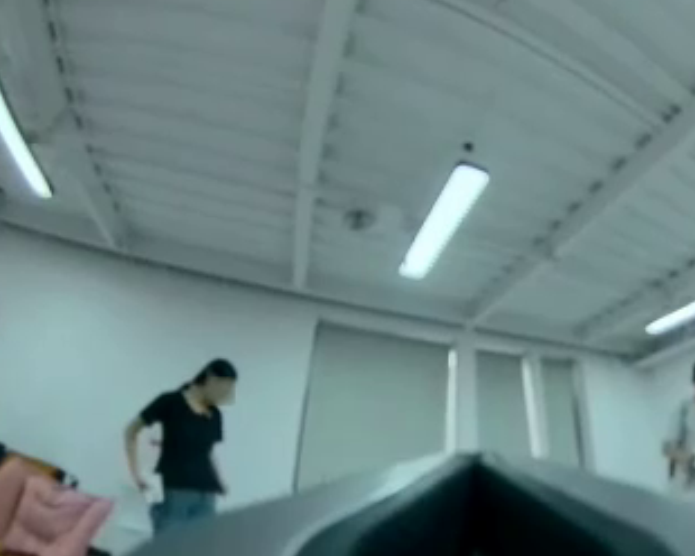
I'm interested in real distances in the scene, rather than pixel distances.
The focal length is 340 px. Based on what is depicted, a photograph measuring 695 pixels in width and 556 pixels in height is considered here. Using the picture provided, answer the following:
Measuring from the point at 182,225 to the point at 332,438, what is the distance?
237.0 cm

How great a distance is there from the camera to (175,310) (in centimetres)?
335.5

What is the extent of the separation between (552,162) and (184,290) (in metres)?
3.435

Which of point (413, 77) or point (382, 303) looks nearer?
point (413, 77)

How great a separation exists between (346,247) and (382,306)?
30.67 inches

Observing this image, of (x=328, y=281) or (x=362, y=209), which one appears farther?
(x=328, y=281)

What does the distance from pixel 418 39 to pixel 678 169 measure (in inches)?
74.48

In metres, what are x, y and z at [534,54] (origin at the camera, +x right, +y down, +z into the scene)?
(0.827, -1.127, 1.301)

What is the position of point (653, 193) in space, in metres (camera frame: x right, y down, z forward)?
(2.113, -0.653, 1.701)

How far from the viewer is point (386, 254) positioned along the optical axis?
3047 mm

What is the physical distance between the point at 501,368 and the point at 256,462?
108.89 inches

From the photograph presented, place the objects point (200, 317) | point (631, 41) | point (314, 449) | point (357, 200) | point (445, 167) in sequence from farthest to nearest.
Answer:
point (200, 317) > point (314, 449) > point (357, 200) > point (445, 167) > point (631, 41)

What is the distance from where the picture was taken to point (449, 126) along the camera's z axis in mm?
1804

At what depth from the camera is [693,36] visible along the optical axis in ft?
2.805

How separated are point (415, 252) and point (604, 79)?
160.3 cm

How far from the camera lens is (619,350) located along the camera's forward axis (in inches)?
144.97

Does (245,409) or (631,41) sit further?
(245,409)

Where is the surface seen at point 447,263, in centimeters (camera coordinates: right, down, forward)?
(90.0, -13.9, 300.4)

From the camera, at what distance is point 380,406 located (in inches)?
128.73

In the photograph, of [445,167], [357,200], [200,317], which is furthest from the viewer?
[200,317]

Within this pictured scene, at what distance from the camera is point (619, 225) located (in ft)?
6.725

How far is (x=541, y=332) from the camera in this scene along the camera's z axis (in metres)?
3.581

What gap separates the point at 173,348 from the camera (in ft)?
10.472
